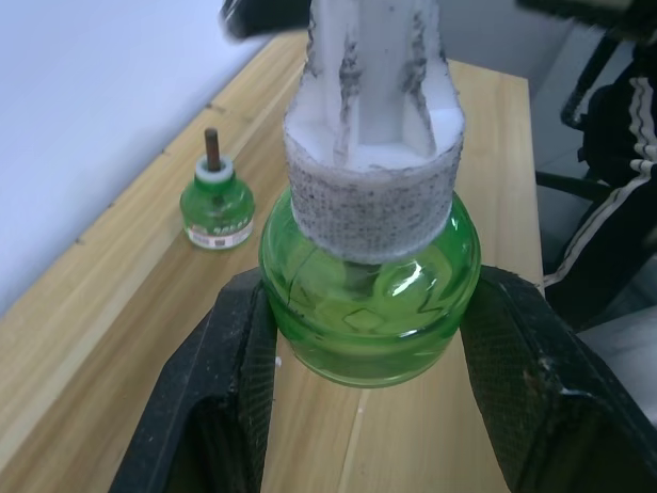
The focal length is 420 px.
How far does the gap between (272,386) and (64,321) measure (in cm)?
20.8

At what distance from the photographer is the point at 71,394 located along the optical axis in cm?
21.2

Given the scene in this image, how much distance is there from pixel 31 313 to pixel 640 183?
2.924ft

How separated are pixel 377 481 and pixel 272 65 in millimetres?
383

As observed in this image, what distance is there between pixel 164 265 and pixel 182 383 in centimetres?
22.1

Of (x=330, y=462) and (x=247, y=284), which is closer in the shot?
(x=247, y=284)

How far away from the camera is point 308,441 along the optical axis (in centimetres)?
21.3

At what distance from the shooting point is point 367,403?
0.228 m

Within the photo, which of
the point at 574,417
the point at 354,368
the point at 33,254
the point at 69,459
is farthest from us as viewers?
the point at 33,254

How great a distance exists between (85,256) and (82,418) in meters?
0.102

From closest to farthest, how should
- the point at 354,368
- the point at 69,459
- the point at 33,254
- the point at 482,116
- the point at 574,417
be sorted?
the point at 574,417, the point at 354,368, the point at 69,459, the point at 33,254, the point at 482,116

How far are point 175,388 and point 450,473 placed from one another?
19.7 cm

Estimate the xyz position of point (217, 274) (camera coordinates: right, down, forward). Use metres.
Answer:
(-0.070, 0.017, 0.265)

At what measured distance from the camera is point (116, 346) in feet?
0.755

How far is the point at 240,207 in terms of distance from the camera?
0.840ft

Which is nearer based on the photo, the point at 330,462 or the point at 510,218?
the point at 330,462

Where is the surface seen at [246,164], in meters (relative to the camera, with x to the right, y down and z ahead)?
(-0.065, -0.065, 0.330)

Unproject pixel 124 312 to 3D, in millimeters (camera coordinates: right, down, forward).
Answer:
(-118, 38, 243)

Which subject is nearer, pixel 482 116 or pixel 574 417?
pixel 574 417

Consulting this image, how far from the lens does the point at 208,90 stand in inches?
15.18

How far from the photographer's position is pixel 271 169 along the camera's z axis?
33.1 centimetres

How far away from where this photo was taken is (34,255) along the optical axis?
0.866 feet

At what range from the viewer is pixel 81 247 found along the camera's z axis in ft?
0.875
